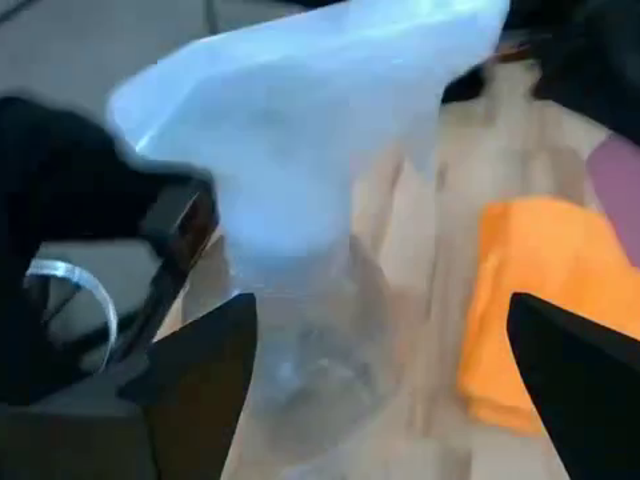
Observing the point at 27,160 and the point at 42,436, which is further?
the point at 27,160

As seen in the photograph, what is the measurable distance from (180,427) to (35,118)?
27.65 inches

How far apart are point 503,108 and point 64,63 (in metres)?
2.061

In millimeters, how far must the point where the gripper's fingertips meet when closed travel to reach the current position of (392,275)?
250

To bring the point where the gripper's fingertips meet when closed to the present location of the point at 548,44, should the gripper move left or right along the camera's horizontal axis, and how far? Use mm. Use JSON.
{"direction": "right", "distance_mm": 100}

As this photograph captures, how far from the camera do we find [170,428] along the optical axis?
65mm

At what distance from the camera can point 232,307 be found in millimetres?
97

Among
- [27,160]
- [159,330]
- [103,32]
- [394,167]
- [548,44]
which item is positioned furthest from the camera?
[103,32]

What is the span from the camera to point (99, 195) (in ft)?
2.079

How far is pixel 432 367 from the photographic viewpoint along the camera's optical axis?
30.7 cm

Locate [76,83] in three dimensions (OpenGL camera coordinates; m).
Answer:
(-1.014, 0.656, -1.861)

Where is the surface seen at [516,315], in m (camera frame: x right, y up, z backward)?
(0.047, -0.018, -0.101)

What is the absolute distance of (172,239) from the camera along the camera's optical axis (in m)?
0.315

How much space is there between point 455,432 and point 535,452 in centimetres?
5.3

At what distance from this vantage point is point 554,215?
362mm

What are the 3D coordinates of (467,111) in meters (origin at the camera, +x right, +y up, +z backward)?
(0.171, 0.149, -0.490)

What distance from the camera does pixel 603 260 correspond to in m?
0.343

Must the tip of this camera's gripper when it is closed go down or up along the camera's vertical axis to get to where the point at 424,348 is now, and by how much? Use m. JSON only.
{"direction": "down", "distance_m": 0.062}

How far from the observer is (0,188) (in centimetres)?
55.4

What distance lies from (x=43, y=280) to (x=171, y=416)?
1379mm

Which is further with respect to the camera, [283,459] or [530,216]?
[530,216]

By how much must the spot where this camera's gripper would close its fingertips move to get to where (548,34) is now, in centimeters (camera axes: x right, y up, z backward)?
(9.8, 12.3, -10.2)

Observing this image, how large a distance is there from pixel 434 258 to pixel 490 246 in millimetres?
47

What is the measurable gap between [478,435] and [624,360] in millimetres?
245

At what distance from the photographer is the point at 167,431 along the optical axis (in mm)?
64

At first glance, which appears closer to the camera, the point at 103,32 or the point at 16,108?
the point at 16,108

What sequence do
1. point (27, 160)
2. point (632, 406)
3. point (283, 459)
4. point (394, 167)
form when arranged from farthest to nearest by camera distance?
1. point (27, 160)
2. point (394, 167)
3. point (283, 459)
4. point (632, 406)
